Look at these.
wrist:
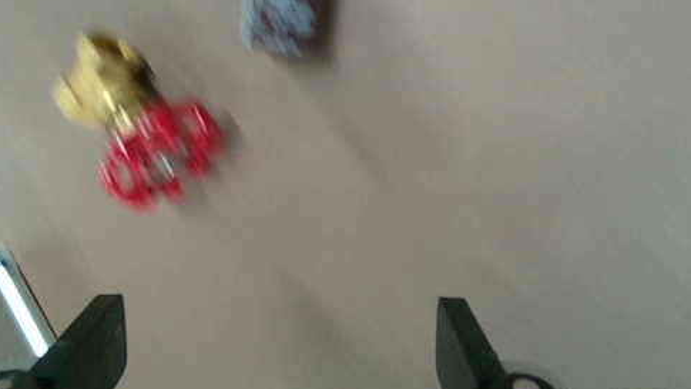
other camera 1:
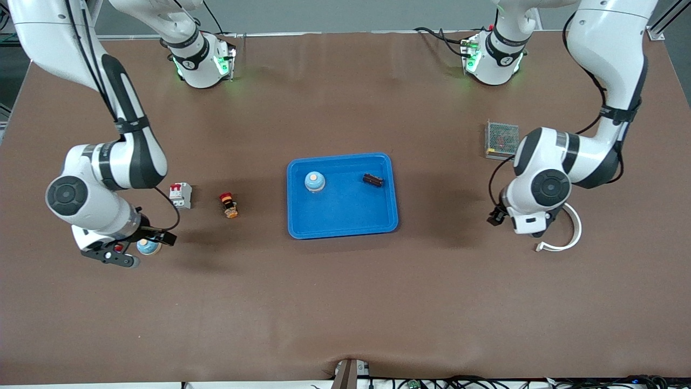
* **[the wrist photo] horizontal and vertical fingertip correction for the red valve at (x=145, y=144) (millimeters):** left by 52, up by 49
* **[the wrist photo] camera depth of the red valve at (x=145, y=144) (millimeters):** 204
